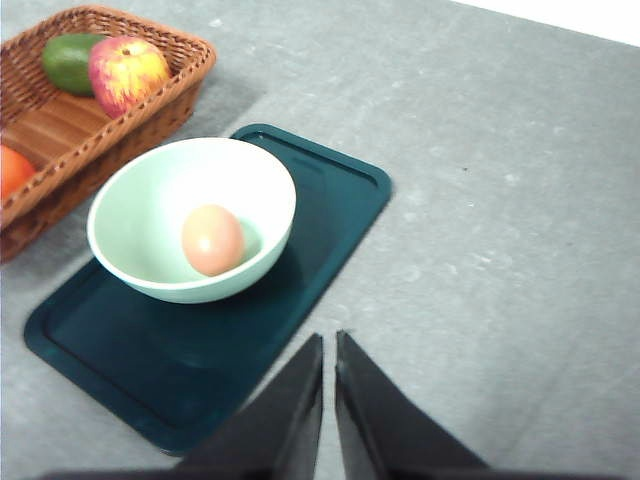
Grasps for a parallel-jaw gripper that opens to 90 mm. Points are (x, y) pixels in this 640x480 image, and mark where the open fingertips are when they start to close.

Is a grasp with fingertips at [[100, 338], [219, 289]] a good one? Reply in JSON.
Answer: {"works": false, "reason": "finger_hits_object"}

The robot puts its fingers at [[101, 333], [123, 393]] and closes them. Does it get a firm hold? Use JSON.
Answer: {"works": false, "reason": "misses"}

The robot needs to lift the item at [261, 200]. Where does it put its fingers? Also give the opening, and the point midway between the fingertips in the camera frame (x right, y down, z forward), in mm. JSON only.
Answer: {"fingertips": [[89, 268], [200, 233]], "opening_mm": 74, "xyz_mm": [-124, 8, 308]}

